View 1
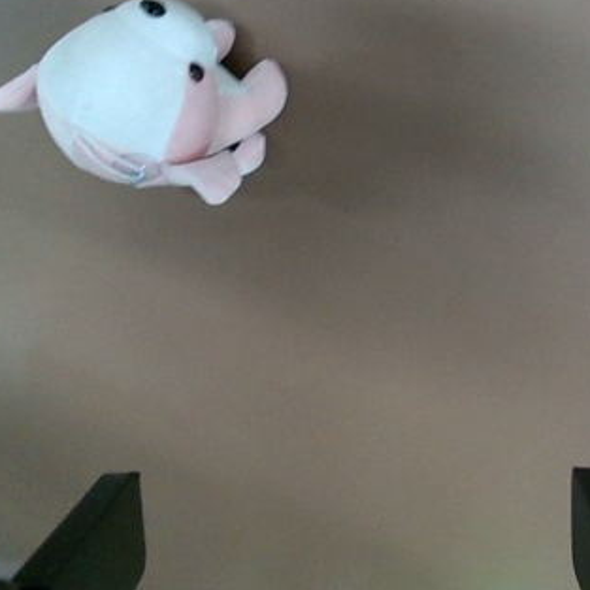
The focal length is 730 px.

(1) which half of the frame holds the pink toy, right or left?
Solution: left
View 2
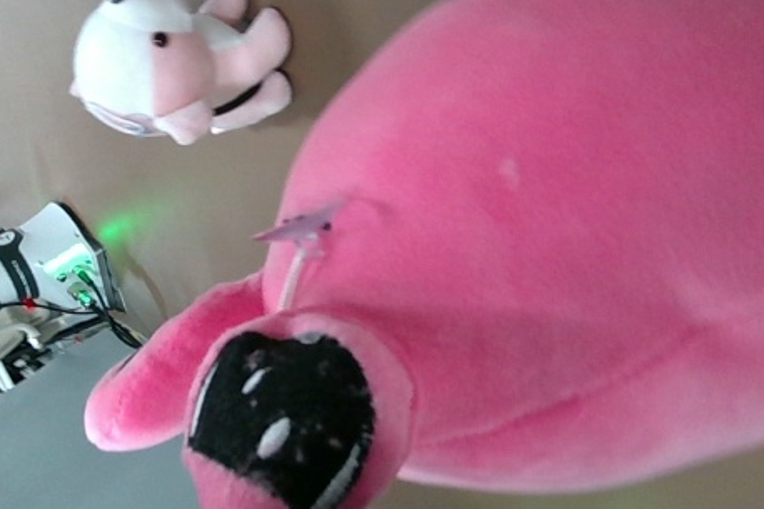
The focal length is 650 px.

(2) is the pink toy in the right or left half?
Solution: left
